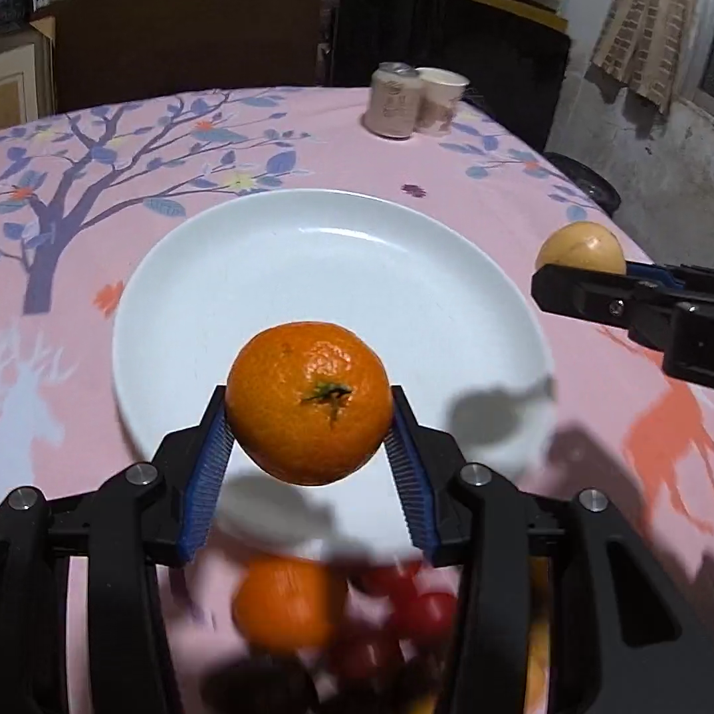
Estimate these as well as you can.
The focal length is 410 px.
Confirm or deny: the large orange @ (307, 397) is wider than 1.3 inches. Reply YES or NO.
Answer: YES
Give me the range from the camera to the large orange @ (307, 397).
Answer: 3.7 inches
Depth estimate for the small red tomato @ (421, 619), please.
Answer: 5.0 inches
